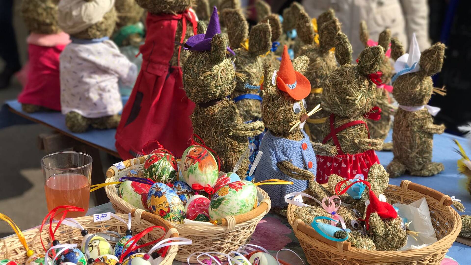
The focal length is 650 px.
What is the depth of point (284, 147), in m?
1.170
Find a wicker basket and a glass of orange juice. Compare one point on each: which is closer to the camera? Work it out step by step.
Wicker basket: at (198, 233), depth ≈ 99.9 cm
Glass of orange juice: at (67, 180), depth ≈ 111.8 cm
Comparison: 99.9 < 111.8
Closer: wicker basket
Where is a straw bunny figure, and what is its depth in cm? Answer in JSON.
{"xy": [287, 130], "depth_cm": 117.0}
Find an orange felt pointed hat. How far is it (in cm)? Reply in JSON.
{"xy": [292, 78], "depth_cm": 114.8}
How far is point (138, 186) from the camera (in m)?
1.089
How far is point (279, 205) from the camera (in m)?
1.194
